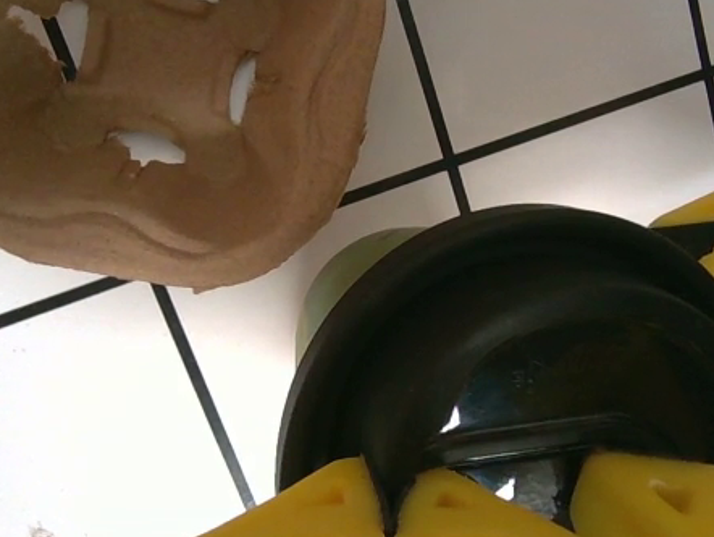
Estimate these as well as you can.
The round black plastic lid located at [514, 343] appears at a camera distance of 0.09 m.
Looking through the camera, the spot at pixel [47, 54] is about 0.17 m away.
Comparing the spot at pixel [267, 257] with the spot at pixel [151, 382], the object at greater depth is the spot at pixel [151, 382].
The depth of the spot at pixel [414, 55] minus the depth of the spot at pixel [677, 279] comes out to 0.10 m.
